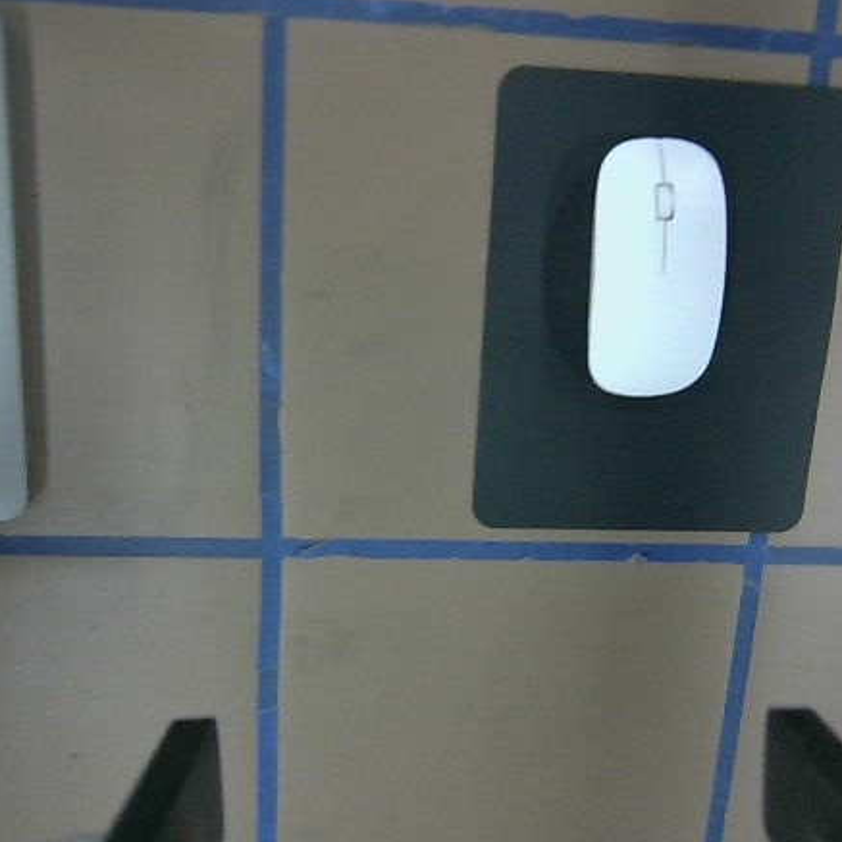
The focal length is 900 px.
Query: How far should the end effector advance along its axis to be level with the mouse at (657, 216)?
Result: About 8.9 inches.
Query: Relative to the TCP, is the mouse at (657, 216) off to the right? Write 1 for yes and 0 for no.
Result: 1
